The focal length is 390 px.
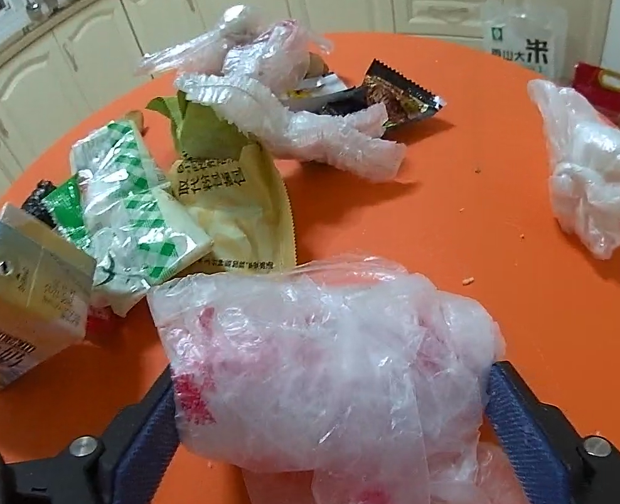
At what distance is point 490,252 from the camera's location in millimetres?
150

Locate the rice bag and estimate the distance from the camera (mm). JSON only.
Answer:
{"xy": [527, 40], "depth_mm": 1034}

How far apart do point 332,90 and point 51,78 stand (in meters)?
1.490

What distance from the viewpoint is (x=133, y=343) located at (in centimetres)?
15.7

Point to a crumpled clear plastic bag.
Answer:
(329, 354)

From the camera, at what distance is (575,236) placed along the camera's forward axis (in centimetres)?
14.5

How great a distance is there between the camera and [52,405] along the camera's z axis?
0.144 m

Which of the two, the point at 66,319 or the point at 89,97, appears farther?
the point at 89,97

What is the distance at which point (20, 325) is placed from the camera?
0.376 feet

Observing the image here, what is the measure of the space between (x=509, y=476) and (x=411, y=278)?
7.2 cm

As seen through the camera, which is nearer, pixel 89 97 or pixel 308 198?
pixel 308 198

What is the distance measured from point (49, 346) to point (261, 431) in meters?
0.106

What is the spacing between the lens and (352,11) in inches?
49.98

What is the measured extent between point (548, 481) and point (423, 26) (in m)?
1.514

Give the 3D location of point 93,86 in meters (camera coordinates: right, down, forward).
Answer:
(-0.946, -0.713, 1.384)

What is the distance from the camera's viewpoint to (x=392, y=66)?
268 millimetres

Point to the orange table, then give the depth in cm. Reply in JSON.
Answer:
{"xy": [593, 335], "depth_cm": 11.6}

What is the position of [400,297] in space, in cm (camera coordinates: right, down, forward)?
(2.6, 1.3, 11.2)

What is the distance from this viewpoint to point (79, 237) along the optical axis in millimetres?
172

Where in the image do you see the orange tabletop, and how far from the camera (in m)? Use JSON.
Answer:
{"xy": [561, 266], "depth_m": 0.138}

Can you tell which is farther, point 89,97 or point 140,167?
point 89,97
